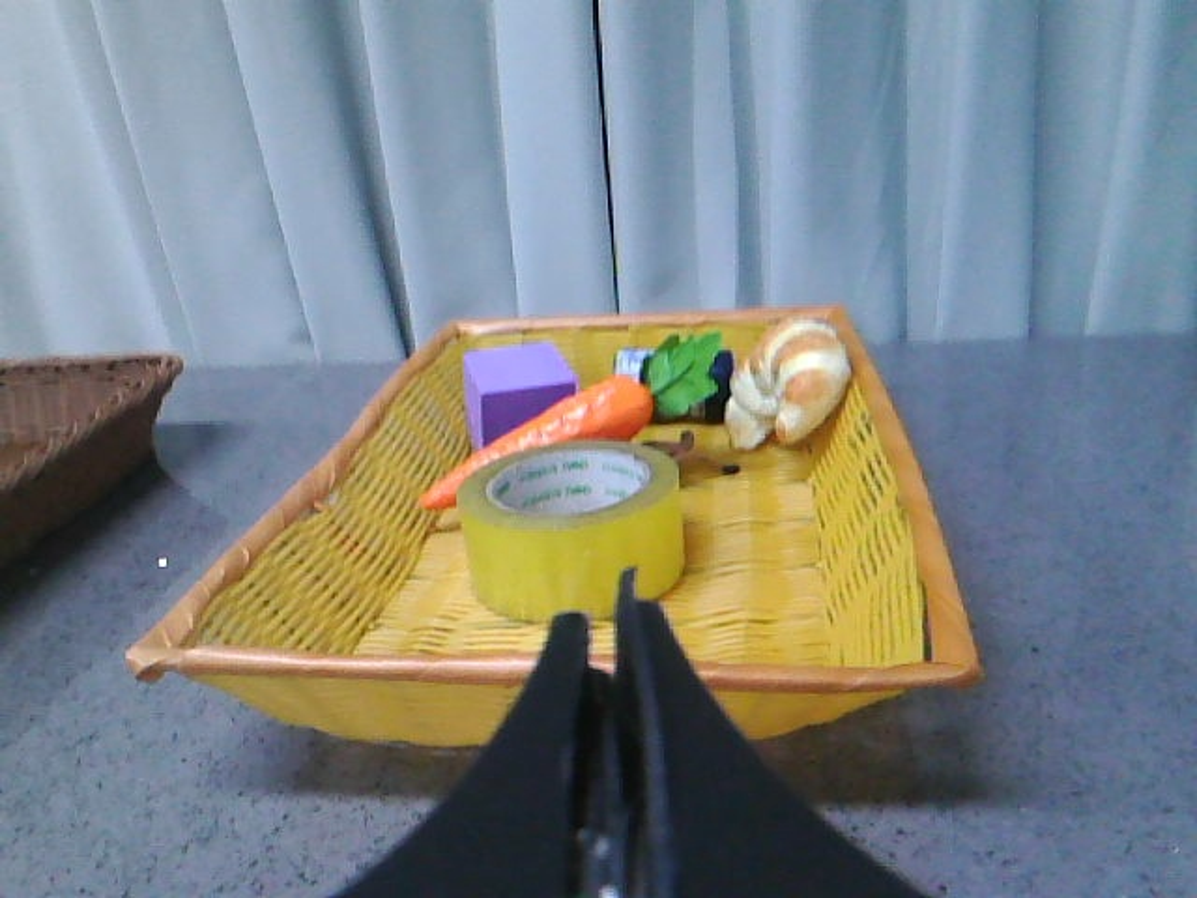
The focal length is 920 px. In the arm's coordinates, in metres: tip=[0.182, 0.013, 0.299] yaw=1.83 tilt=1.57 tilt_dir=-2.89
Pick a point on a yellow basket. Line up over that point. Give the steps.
Yellow basket: pixel (879, 543)
Where the gripper would land: below the picture
Error right in the picture ≈ 0.104 m
Error up in the picture ≈ 0.253 m
Picture right, in the arm's axes = (cos(yaw), sin(yaw)) = (cos(1.83), sin(1.83)) = (-0.256, 0.967)
Picture up, in the arm's axes = (-sin(yaw), cos(yaw)) = (-0.967, -0.256)
Move = error right × picture right + error up × picture up = 0.104 × (-0.256, 0.967) + 0.253 × (-0.967, -0.256) = (-0.271, 0.036) m
New position = tip + move = (0.182, 0.013) + (-0.271, 0.036) = (-0.089, 0.049) m
Distance to move = √((-0.271)² + 0.036²) = 0.273 m
Lined up already (within 0.02 m)? 0.273 ≥ 0.02, so no
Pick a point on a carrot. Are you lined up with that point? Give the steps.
Carrot: pixel (545, 431)
Where the gripper would land: below the picture
Error right in the picture ≈ -0.044 m
Error up in the picture ≈ 0.386 m
Picture right, in the arm's axes = (cos(yaw), sin(yaw)) = (cos(1.83), sin(1.83)) = (-0.256, 0.967)
Picture up, in the arm's axes = (-sin(yaw), cos(yaw)) = (-0.967, -0.256)
Move = error right × picture right + error up × picture up = -0.044 × (-0.256, 0.967) + 0.386 × (-0.967, -0.256) = (-0.362, -0.141) m
New position = tip + move = (0.182, 0.013) + (-0.362, -0.141) = (-0.180, -0.128) m
Distance to move = √((-0.362)² + (-0.141)²) = 0.388 m
Lined up (within 0.02 m)? 0.388 ≥ 0.02, so no
